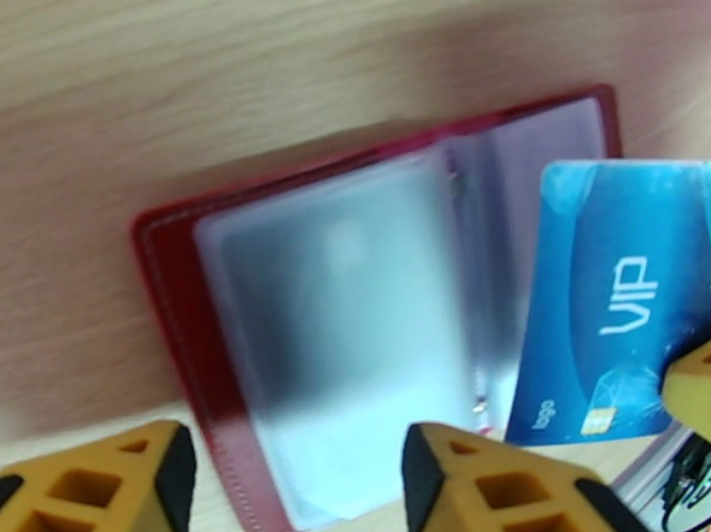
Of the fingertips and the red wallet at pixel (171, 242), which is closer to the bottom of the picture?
the fingertips

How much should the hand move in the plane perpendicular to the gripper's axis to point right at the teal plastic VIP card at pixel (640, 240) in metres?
0.076 to the right and 0.034 up

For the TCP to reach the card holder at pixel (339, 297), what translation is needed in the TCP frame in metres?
0.009 to the right, 0.012 up and 0.031 forward

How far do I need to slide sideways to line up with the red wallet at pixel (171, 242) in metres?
0.026 to the left

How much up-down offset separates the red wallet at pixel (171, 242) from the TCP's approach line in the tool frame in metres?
0.029 up

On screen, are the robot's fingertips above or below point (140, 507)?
above

